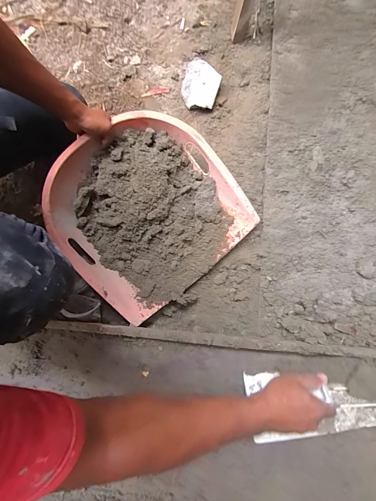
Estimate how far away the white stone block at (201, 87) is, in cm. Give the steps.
Endpoints: (201, 59), (201, 108)
Real size ~ 14.1 cm
Apparent size = 108 - 59 = 49 px
Focal length ~ 250 px
Depth = focal length * real size / apparent size = 250 * 14.1 / 49 = 71.9 cm
